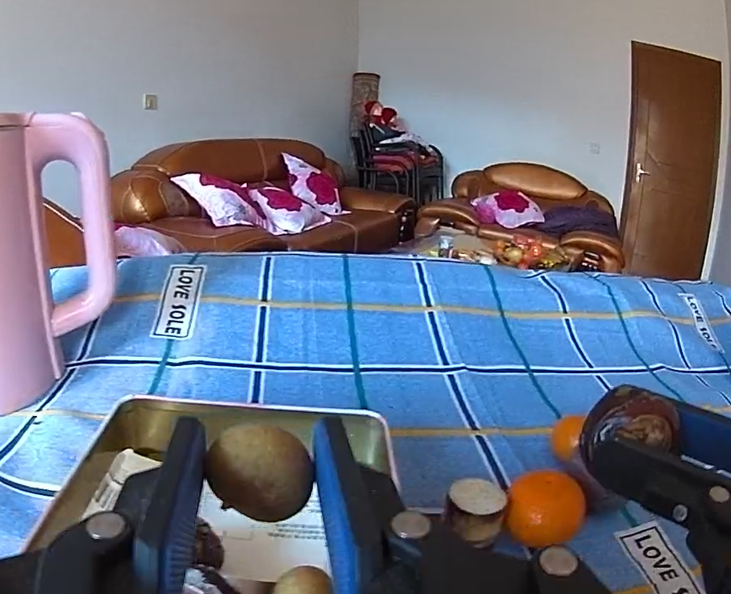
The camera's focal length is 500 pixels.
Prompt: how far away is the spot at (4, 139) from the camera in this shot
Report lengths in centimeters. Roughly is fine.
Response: About 24 centimeters.

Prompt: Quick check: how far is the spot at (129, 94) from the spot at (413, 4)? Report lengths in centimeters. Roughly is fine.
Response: About 299 centimeters.

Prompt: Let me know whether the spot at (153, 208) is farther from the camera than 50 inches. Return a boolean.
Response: True

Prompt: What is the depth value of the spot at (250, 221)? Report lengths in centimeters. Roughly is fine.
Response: About 231 centimeters.

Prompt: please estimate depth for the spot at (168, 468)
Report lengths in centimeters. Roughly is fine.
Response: About 9 centimeters.

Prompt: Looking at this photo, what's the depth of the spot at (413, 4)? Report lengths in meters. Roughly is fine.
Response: About 4.07 meters.

